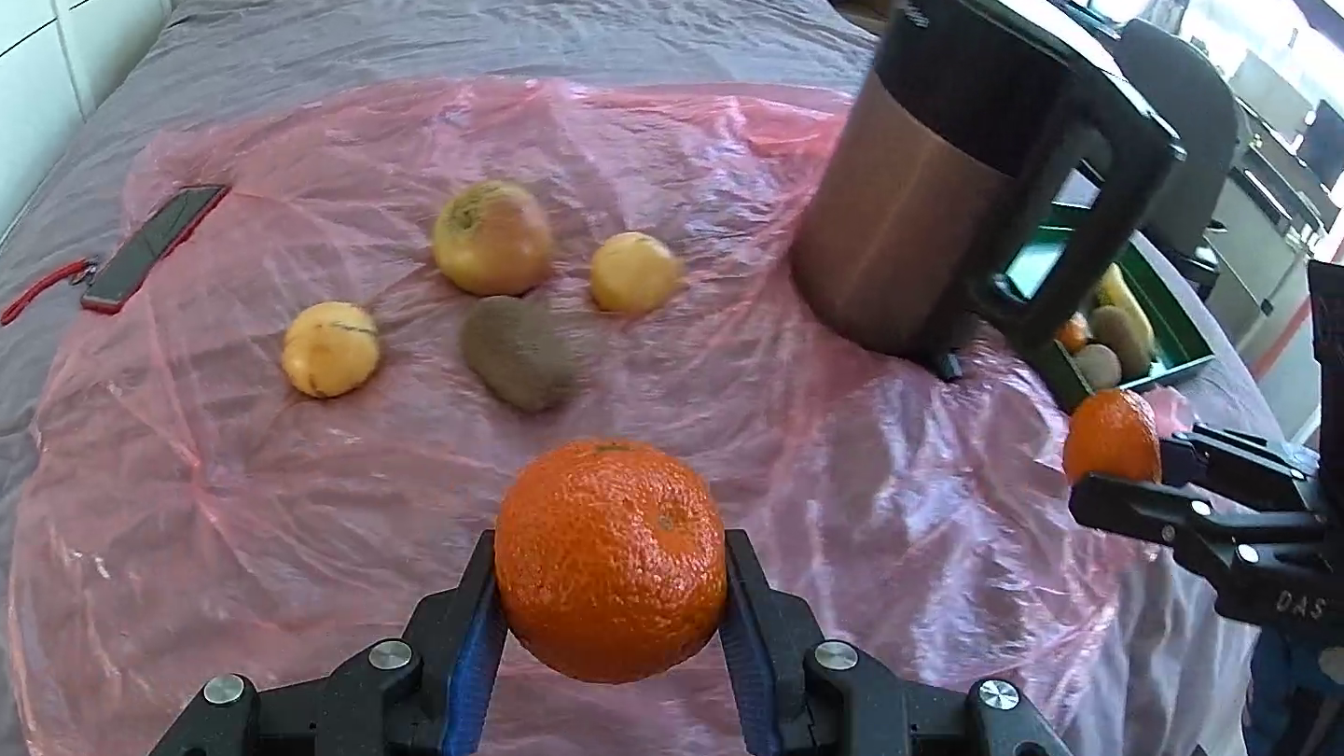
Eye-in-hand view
the kiwi width across:
49 mm
the orange mandarin width across:
41 mm
depth at the orange mandarin:
89 mm
the phone depth:
369 mm
farther object (the apple | the pink plastic sheet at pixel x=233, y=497):
the apple
